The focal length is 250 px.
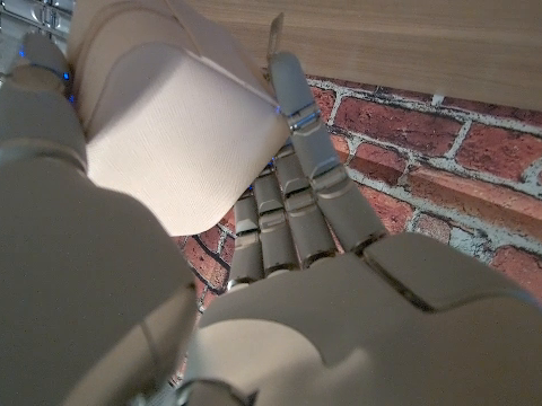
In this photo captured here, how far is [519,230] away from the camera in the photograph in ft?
1.257

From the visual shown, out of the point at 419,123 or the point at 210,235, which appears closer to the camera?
the point at 419,123

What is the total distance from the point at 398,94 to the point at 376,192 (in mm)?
152

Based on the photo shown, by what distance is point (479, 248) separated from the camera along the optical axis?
397mm

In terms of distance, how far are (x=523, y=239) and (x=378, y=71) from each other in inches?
11.47

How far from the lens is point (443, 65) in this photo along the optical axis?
0.333 metres

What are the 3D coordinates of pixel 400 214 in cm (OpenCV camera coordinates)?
(21.1, 1.9, 44.4)

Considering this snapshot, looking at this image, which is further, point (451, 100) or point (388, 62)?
point (451, 100)

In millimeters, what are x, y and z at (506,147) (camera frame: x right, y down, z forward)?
(324, -71, 391)

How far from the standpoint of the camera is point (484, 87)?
0.355 meters

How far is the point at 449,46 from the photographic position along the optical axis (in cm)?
29.0

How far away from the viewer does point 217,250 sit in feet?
2.012

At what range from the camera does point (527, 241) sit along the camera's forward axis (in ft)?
1.241

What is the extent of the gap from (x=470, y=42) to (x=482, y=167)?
196mm

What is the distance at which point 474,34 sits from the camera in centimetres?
26.2

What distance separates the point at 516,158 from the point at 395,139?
0.149 meters

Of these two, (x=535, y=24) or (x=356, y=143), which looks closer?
(x=535, y=24)
